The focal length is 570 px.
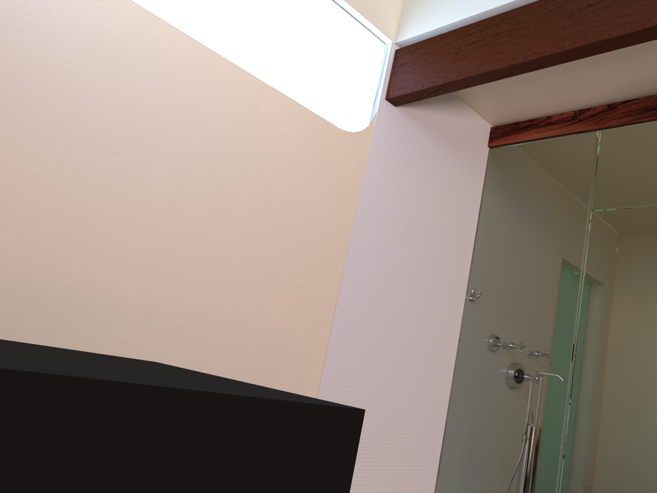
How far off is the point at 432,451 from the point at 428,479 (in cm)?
15

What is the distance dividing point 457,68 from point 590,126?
3.39 feet

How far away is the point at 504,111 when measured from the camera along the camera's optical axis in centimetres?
345

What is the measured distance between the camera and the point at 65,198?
5.81 ft

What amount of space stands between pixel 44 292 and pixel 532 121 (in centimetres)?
288

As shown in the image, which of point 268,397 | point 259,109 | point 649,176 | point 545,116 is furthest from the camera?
point 545,116

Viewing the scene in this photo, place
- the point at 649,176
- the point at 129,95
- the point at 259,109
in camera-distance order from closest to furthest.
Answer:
the point at 129,95 < the point at 259,109 < the point at 649,176

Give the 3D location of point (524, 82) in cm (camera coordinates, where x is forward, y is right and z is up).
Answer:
(311, 107, 102)

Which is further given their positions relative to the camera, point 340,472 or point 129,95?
point 129,95

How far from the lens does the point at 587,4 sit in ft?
7.42

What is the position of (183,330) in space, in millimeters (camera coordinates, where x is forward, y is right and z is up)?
(2061, -527, -221)

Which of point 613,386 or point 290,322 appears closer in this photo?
point 290,322

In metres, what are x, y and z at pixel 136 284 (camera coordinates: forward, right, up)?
(1.93, -0.65, -0.05)

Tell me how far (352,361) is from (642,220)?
161cm

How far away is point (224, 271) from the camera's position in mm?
2187

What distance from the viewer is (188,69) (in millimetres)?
2100

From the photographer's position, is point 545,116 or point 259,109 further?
point 545,116

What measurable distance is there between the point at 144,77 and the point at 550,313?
7.49 ft

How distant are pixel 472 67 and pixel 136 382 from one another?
2.28 metres

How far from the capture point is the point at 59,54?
1776 millimetres

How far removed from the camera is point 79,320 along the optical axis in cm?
180

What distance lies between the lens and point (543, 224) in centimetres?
320

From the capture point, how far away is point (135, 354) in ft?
6.34
